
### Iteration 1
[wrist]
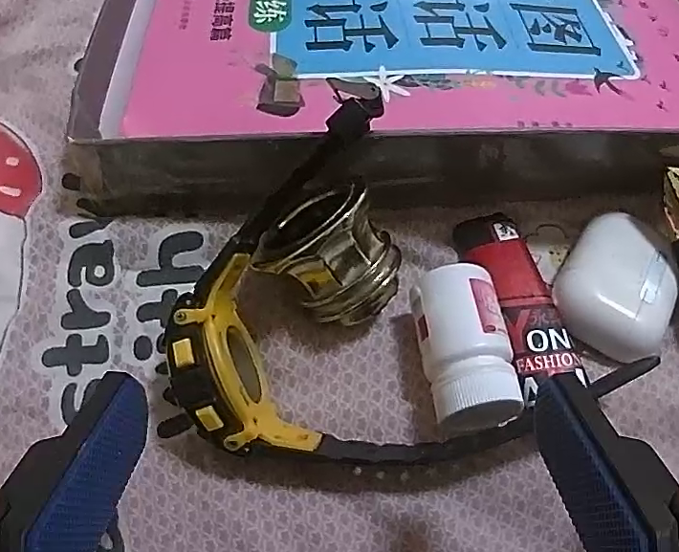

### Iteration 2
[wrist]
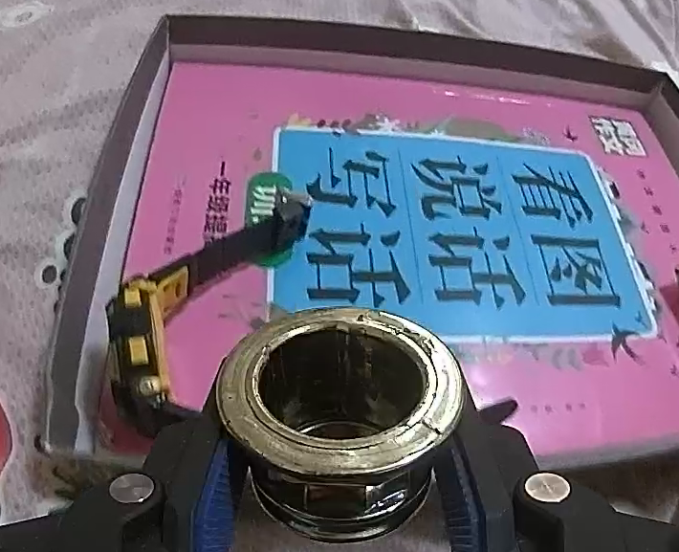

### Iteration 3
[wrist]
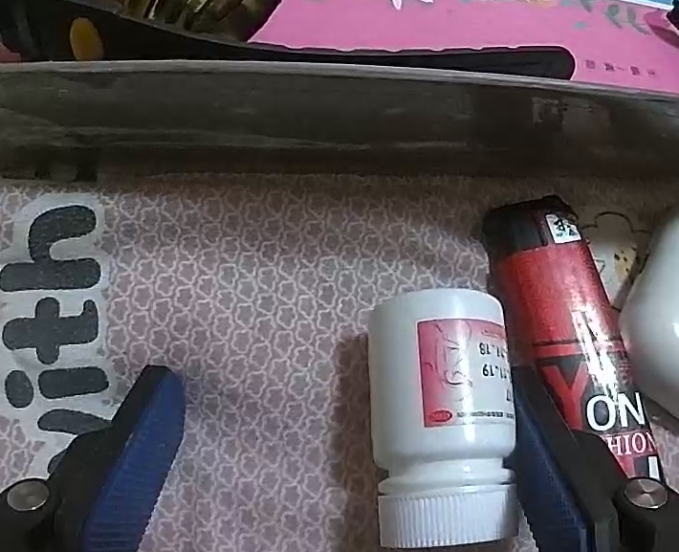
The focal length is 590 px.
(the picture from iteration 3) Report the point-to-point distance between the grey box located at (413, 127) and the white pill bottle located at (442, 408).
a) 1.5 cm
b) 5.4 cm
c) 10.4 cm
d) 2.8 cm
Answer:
b
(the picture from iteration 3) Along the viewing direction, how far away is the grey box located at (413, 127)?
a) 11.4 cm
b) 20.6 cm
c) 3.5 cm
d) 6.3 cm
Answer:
a
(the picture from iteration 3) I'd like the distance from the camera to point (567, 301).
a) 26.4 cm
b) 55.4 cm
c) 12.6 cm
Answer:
c
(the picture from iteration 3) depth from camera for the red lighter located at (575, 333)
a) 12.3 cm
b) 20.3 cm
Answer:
a
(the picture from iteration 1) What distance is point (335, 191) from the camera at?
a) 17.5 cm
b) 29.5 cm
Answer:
a
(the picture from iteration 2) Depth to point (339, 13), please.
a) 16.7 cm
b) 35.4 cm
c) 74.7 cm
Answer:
b
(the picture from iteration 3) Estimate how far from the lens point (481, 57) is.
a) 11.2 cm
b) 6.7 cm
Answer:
a
